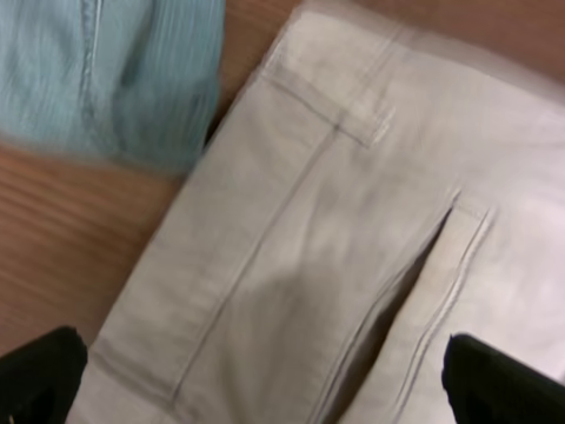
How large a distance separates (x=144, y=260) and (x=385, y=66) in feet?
0.491

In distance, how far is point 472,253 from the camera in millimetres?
191

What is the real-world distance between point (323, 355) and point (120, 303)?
0.099 metres

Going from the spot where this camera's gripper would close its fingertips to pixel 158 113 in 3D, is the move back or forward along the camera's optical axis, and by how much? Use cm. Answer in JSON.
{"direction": "forward", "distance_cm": 4.2}

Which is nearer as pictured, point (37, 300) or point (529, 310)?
point (37, 300)

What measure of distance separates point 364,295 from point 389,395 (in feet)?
0.161

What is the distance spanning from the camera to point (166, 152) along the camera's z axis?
0.461 feet

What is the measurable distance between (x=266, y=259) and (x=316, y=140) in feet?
0.203

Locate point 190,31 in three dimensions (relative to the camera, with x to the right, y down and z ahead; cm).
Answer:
(-4.0, -7.8, 16.4)

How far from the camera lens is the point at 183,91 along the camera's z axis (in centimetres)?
14.8

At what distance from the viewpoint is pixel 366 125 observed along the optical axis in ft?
0.618

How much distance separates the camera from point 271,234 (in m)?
0.183

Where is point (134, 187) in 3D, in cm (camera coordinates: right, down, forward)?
(-7.0, -1.1, 17.7)

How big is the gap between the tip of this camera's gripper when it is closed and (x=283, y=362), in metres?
0.095

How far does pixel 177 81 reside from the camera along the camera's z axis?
15.0 centimetres

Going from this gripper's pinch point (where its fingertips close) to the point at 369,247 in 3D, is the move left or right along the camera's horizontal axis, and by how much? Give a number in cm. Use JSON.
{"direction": "right", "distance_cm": 4.7}

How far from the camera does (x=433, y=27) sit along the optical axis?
0.192 meters

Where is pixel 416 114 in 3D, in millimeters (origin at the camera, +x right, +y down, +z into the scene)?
(65, -48, 191)

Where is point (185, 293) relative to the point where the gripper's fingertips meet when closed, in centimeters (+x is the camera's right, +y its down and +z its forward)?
(-4.1, 0.5, 8.3)

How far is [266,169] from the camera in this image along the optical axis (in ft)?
0.602

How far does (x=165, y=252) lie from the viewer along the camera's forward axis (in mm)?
178

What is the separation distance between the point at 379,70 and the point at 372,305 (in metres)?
0.115

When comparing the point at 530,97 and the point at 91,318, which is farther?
the point at 530,97

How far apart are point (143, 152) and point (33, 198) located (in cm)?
7.7
